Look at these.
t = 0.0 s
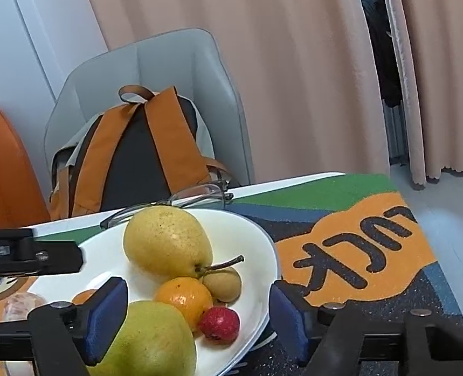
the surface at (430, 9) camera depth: 1.2 m
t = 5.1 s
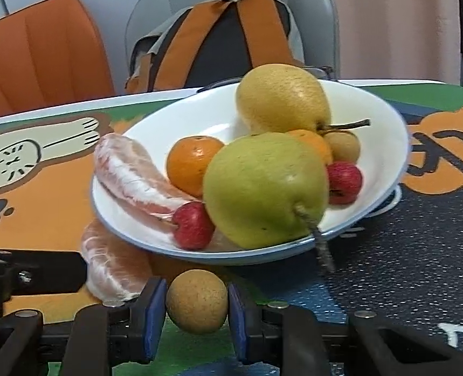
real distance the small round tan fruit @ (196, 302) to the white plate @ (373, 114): 0.2 m
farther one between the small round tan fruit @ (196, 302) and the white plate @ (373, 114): The white plate
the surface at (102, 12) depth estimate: 1.0 m
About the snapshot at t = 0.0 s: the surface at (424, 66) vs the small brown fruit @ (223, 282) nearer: The small brown fruit @ (223, 282)
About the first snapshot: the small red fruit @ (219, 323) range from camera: 0.2 m
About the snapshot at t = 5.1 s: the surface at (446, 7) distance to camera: 1.2 m
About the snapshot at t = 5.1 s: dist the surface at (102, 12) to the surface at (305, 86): 1.0 m
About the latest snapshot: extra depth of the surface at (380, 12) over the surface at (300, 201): 1.1 m
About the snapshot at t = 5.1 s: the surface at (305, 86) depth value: 0.3 m
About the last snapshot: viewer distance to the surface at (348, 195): 0.2 m
